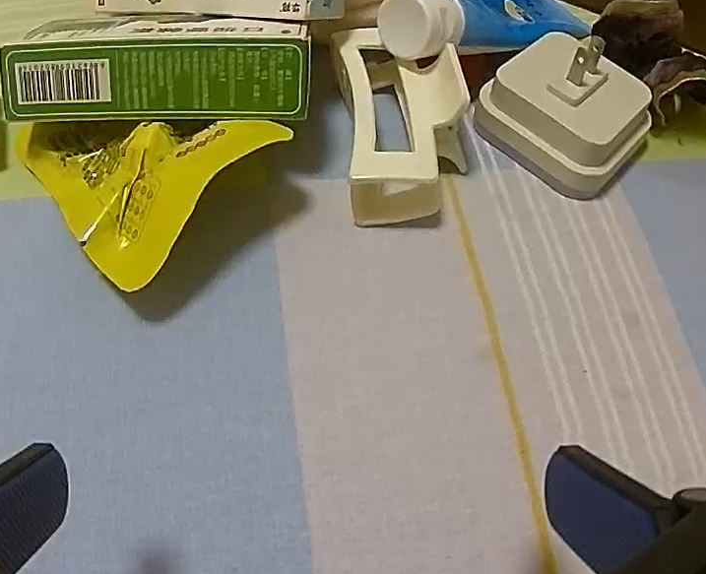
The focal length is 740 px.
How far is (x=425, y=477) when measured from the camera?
0.22 metres

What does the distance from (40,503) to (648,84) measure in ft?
0.95

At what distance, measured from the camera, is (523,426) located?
23.3 centimetres

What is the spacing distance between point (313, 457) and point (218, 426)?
0.03 meters

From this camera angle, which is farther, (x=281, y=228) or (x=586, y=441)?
(x=281, y=228)

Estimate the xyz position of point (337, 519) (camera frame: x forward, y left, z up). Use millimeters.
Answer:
(212, 4, -69)

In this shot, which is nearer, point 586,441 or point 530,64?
point 586,441

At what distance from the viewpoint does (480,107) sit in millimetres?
293

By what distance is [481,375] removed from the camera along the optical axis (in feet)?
0.79

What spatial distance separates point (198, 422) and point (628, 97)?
0.21 meters

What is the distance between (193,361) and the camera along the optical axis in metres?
0.24

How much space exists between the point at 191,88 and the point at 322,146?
0.207 ft

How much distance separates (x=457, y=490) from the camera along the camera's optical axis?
22.0cm

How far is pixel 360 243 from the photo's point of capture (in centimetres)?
26.7

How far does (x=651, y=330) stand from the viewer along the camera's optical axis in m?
0.26

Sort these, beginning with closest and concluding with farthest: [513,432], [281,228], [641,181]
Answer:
1. [513,432]
2. [281,228]
3. [641,181]

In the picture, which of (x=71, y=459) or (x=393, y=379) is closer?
(x=71, y=459)

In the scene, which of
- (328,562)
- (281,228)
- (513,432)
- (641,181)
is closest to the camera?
(328,562)

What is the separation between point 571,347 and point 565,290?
0.077 ft

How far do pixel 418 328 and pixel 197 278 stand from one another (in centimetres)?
7.9

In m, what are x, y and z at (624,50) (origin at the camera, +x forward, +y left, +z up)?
(0.311, -0.126, 0.108)

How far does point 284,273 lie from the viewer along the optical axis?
25.8 centimetres

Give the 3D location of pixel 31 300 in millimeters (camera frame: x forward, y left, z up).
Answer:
(242, 113, -5)
